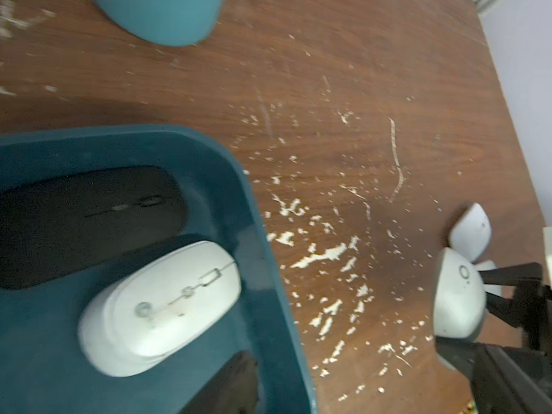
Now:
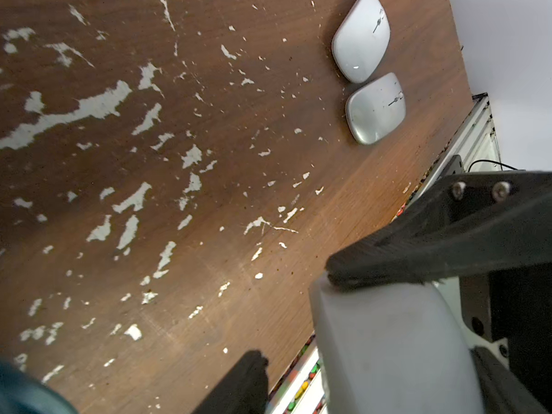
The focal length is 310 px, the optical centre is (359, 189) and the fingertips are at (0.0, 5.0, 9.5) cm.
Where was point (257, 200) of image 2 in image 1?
[389, 330]
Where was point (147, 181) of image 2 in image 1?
[340, 299]
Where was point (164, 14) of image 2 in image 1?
[366, 212]
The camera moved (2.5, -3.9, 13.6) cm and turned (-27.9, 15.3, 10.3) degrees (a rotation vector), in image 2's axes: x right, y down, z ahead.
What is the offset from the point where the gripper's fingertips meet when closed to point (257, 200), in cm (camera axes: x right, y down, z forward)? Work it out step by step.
In image 1: (389, 330)
Lens distortion: small
Without the rotation = (389, 330) rotated by (27.9, -15.3, -10.3) degrees = (315, 171)
Disparity in x = 315 − 257 = 58 px
Pixels from centre = 315 − 359 = -44 px
Depth = (focal length × move right − pixels from centre × move ahead) ÷ disparity = (310 × 2.5 − (-44) × 13.6) ÷ 58 = (775 − (-598.4)) ÷ 58 = 1373.4 ÷ 58 = 23.7 cm
Right of the camera = (x − centre x) × depth ÷ focal length = (257 − 359) × 23.7 ÷ 310 = -7.8 cm
Down from the camera = (y − centre y) × depth ÷ focal length = (200 − 189) × 23.7 ÷ 310 = 0.8 cm
Offset = (right, down, depth) − fingertips = (-7.8, 0.8, 23.7) − (0.0, 5.0, 9.5) = (-7.8, -4.2, 14.2) cm
Is that point where the fingertips would close? no
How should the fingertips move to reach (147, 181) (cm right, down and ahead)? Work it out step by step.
In image 1: (340, 299)
Lens distortion: small
Without the rotation = (340, 299) rotated by (27.9, -15.3, -10.3) degrees = (262, 154)
Disparity in x = 262 − 147 = 115 px
Pixels from centre = 262 − 359 = -97 px
Depth = (focal length × move right − pixels from centre × move ahead) ÷ disparity = (310 × 2.5 − (-97) × 13.6) ÷ 115 = (775 − (-1319.2)) ÷ 115 = 2094.2 ÷ 115 = 18.2 cm
Right of the camera = (x − centre x) × depth ÷ focal length = (147 − 359) × 18.2 ÷ 310 = -12.4 cm
Down from the camera = (y − centre y) × depth ÷ focal length = (181 − 189) × 18.2 ÷ 310 = -0.5 cm
Offset = (right, down, depth) − fingertips = (-12.4, -0.5, 18.2) − (0.0, 5.0, 9.5) = (-12.4, -5.5, 8.7) cm
Is that point where the fingertips would close? no
